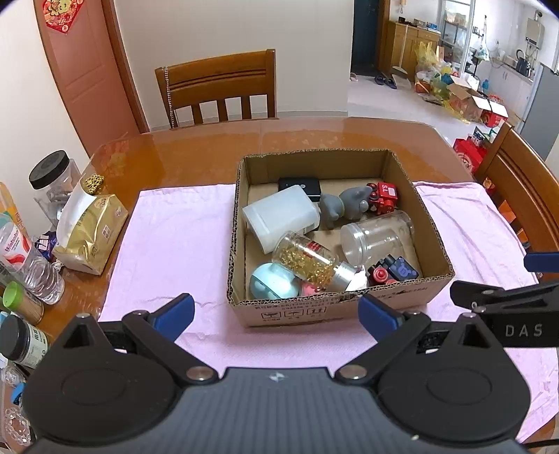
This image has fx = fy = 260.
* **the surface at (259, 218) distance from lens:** 13 inches
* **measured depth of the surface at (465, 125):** 86 inches
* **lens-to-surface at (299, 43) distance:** 61 inches
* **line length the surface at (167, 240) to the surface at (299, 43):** 74 inches
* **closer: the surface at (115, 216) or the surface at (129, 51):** the surface at (115, 216)
